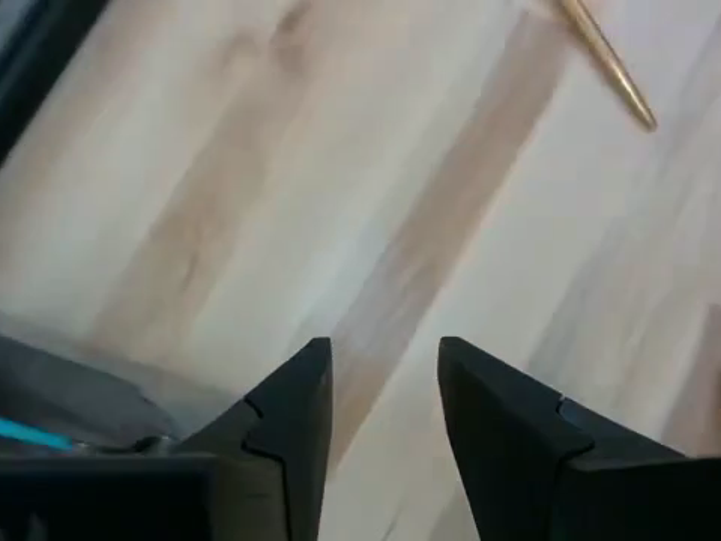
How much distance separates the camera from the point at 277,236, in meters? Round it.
0.22 m
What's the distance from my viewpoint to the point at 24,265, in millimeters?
236 mm
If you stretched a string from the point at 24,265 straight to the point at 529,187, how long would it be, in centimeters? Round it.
24 cm
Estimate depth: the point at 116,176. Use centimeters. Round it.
24 cm
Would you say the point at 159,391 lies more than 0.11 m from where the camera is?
yes
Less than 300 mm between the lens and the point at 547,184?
yes
